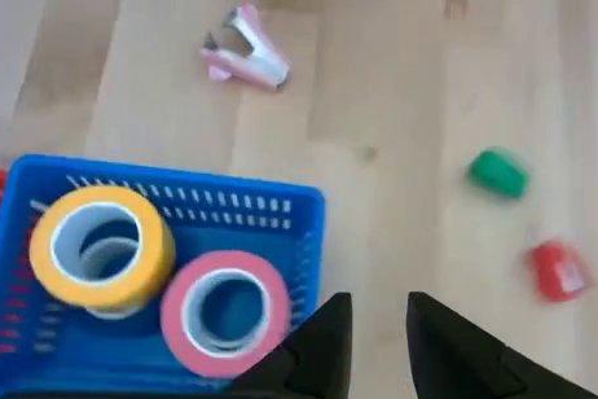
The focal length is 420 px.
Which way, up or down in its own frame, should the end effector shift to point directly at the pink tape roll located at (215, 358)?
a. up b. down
b. down
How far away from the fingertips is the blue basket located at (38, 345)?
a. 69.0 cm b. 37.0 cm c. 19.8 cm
c. 19.8 cm
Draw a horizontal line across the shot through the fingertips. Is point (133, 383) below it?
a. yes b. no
a. yes
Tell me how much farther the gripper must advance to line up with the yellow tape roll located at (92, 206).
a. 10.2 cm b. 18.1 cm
a. 10.2 cm
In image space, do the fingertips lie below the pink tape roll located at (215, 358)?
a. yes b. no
b. no
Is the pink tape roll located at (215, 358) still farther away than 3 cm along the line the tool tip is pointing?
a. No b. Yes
b. Yes
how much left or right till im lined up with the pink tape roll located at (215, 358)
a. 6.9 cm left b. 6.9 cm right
a. 6.9 cm left
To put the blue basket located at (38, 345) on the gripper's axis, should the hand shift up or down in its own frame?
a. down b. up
a. down
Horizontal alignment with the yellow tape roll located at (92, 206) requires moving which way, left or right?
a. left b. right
a. left
